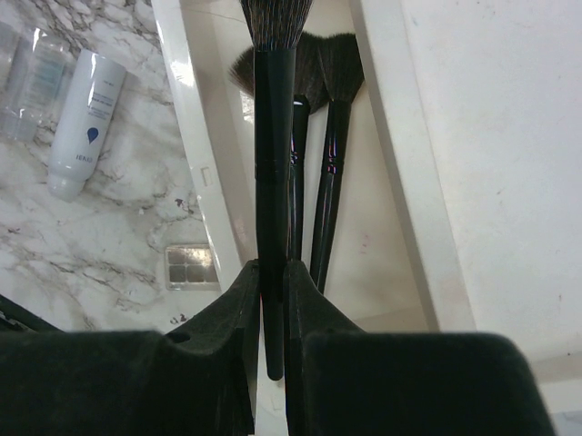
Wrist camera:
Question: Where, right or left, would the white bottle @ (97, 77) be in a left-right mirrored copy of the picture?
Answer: right

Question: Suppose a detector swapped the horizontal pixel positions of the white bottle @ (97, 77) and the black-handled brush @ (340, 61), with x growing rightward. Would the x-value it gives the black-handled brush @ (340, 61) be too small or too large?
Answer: too small

